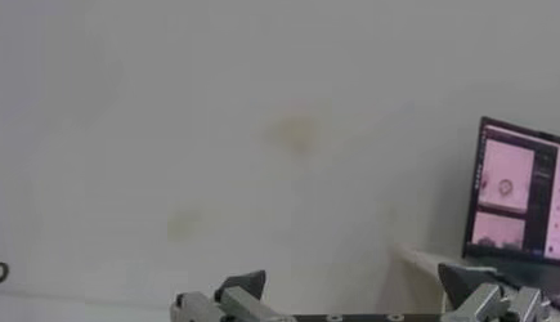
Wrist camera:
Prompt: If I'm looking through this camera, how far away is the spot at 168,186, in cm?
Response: 71.8

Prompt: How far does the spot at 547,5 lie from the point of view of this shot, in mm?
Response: 821

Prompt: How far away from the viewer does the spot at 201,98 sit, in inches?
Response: 28.6

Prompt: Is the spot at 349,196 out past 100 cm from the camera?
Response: no

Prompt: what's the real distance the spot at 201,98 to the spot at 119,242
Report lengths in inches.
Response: 10.5

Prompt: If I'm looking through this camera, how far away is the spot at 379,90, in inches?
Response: 30.4

